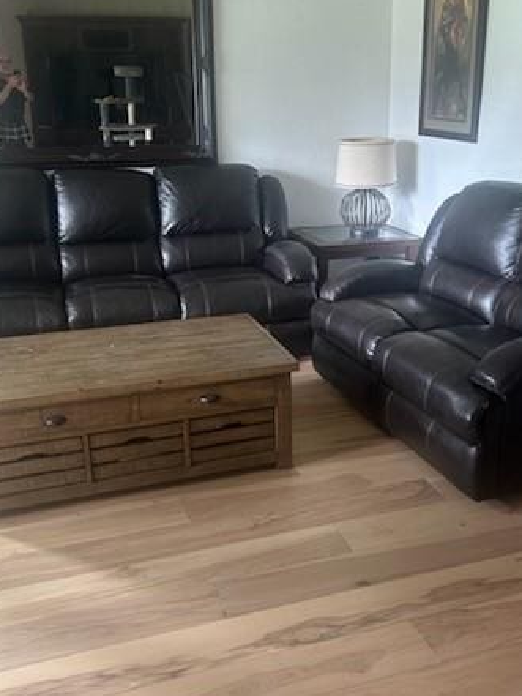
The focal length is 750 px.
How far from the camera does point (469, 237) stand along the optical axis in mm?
3540

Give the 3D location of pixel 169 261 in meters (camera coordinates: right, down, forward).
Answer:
(-0.51, -0.49, 4.26)

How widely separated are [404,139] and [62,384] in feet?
9.99

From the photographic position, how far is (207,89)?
4.50 metres

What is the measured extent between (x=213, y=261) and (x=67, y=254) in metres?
0.80

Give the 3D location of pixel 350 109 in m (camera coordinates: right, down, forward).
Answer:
(0.58, -1.54, 4.85)

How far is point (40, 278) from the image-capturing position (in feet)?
13.5

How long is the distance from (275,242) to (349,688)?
291 centimetres

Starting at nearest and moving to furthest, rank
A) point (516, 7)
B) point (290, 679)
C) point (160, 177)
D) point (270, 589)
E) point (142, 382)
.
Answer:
point (290, 679) → point (270, 589) → point (142, 382) → point (516, 7) → point (160, 177)

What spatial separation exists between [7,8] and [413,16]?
7.70ft

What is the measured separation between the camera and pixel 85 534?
2.59 metres

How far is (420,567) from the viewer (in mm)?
2347

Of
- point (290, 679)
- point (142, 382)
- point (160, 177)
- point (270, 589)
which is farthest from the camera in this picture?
point (160, 177)

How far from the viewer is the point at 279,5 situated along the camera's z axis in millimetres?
4528

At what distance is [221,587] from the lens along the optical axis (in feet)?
7.48

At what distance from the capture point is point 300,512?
2683mm

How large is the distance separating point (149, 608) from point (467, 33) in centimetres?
335

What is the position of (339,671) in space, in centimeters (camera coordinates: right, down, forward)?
(20, 83, 193)

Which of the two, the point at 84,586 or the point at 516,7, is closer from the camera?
the point at 84,586

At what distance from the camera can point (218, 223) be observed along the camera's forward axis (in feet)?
14.3

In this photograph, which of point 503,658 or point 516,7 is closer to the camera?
point 503,658

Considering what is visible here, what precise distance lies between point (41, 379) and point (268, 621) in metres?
1.18
